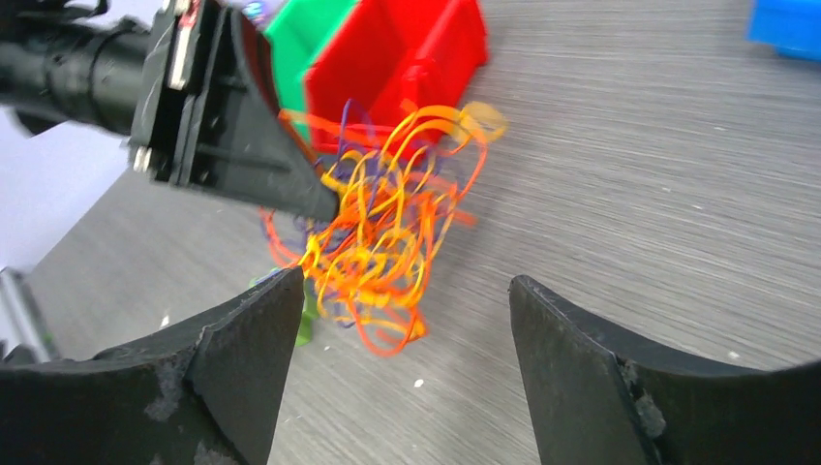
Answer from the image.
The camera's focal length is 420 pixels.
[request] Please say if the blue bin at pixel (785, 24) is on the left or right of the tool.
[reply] right
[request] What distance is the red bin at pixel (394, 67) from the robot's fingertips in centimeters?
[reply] 36.3
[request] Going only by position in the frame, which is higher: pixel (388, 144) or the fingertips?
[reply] pixel (388, 144)
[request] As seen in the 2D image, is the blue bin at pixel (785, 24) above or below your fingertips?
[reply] above
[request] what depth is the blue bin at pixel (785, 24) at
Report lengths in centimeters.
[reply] 25.4
